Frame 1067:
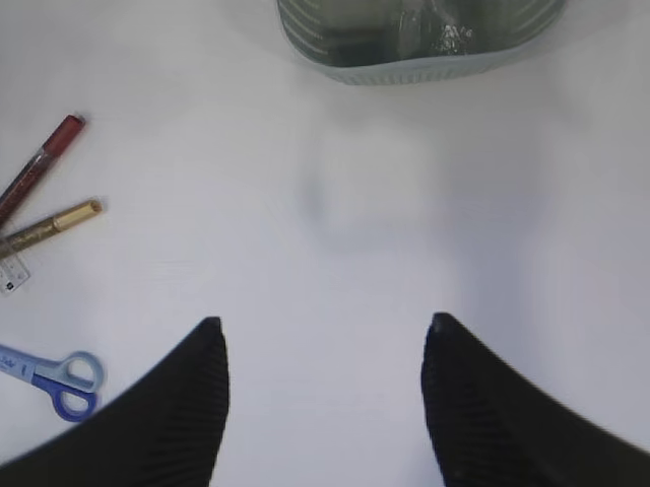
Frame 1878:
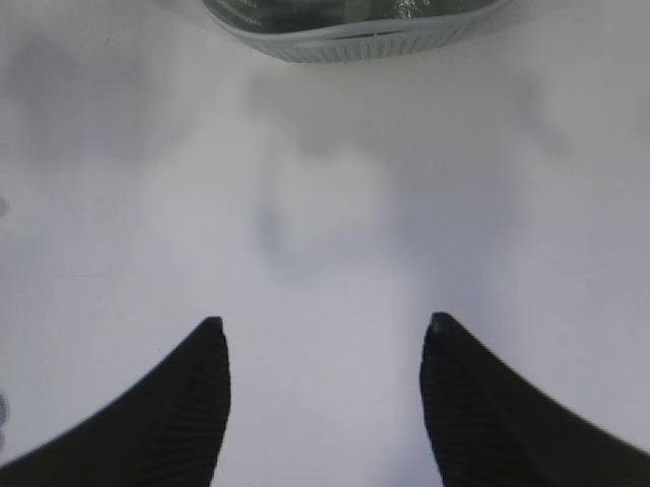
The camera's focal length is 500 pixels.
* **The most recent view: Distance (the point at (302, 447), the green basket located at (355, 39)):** 23.7 cm.
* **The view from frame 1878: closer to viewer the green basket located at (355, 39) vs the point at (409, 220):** The green basket located at (355, 39).
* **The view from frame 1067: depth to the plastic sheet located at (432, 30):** 32.0 cm.
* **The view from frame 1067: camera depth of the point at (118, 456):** 6.5 cm.
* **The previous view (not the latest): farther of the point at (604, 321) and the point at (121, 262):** The point at (121, 262).
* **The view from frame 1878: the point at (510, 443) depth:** 7.2 cm.
